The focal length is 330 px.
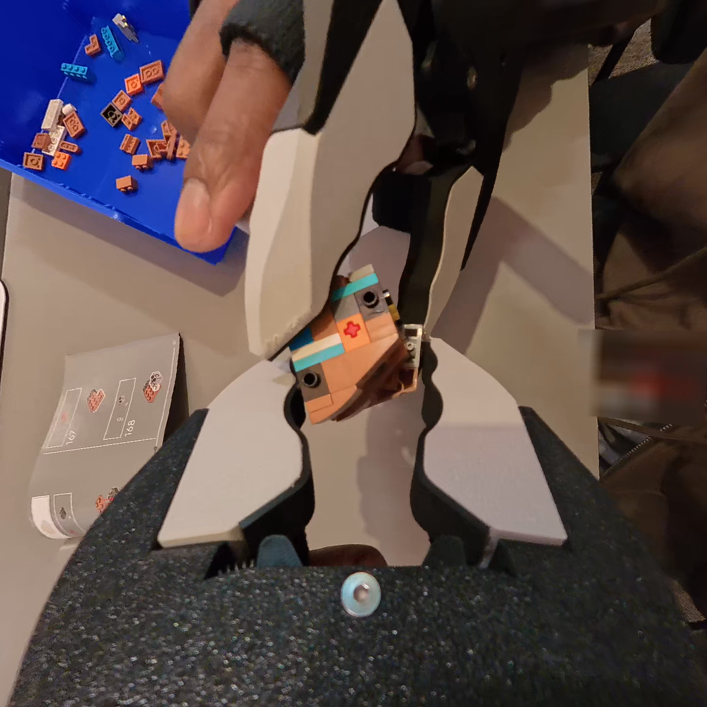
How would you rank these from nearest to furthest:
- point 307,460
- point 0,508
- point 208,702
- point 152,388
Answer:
1. point 208,702
2. point 307,460
3. point 152,388
4. point 0,508

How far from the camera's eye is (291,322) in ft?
0.292

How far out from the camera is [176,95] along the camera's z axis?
102 mm

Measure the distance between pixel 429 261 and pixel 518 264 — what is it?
0.158 m

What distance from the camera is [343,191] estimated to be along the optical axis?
0.085 m

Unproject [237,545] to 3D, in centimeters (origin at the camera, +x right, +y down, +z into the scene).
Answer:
(-2.2, 3.7, 6.2)

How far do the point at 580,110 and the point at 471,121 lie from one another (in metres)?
0.221

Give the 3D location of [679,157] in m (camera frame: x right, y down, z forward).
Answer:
(0.221, -0.132, 0.223)

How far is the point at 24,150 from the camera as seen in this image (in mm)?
368

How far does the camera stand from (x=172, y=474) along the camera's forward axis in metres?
0.073

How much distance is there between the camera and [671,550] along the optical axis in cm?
27.2

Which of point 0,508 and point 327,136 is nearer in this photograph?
point 327,136

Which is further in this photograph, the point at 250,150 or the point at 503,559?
the point at 250,150

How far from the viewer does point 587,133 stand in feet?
0.845

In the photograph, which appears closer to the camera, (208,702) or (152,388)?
(208,702)

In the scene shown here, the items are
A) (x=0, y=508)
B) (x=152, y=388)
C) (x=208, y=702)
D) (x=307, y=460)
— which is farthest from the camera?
(x=0, y=508)

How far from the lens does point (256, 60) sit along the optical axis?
0.082 meters

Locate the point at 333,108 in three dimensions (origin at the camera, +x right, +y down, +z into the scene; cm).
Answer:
(-0.4, -5.4, 7.6)

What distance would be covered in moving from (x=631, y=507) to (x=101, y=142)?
621 millimetres

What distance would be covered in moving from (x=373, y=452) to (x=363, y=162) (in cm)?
21.7

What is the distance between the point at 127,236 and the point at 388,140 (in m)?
0.342

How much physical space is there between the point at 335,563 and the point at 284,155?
0.403ft

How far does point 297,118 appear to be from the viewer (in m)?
0.075
